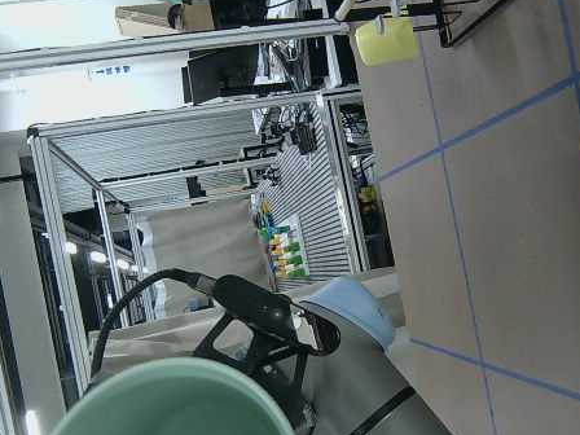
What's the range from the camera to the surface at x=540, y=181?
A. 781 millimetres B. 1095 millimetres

A

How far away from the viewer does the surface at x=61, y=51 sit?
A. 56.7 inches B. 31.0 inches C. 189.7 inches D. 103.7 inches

A

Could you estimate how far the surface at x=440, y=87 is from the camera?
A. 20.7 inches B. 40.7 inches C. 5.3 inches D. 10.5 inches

B

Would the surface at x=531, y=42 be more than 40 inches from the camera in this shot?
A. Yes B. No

B

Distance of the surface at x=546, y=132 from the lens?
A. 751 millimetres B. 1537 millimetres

A

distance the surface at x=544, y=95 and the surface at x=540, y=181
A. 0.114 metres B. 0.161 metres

A

